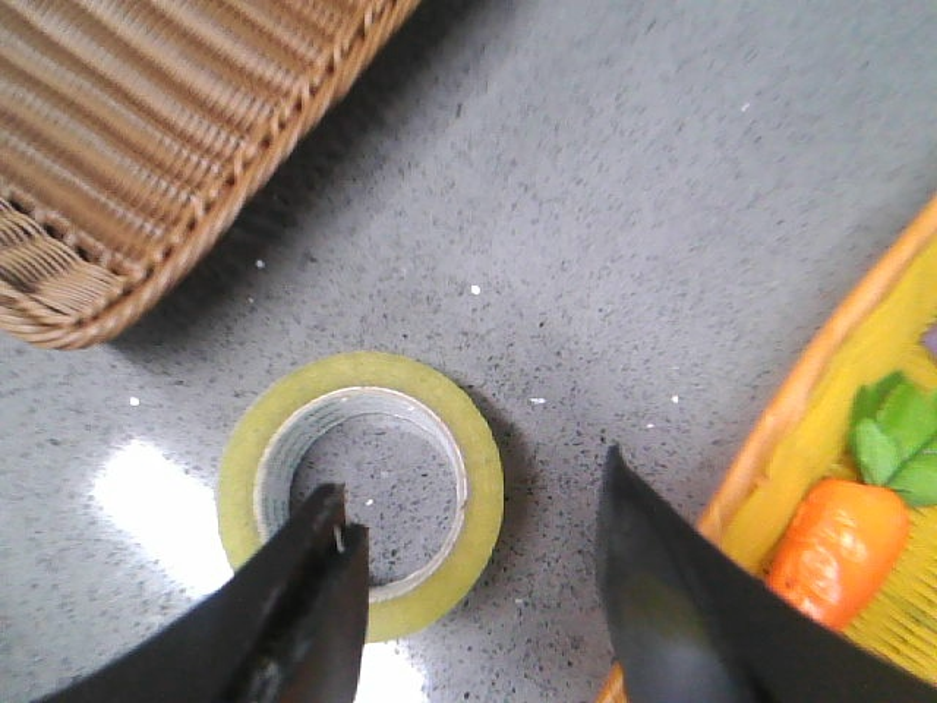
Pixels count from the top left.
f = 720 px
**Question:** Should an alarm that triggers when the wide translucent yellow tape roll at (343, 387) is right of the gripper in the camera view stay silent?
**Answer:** Yes

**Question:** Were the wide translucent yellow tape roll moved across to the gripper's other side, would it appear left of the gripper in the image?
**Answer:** No

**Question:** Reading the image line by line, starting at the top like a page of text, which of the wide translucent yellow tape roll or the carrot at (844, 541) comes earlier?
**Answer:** The wide translucent yellow tape roll

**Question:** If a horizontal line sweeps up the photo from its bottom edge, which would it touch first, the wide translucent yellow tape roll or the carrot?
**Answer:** The carrot

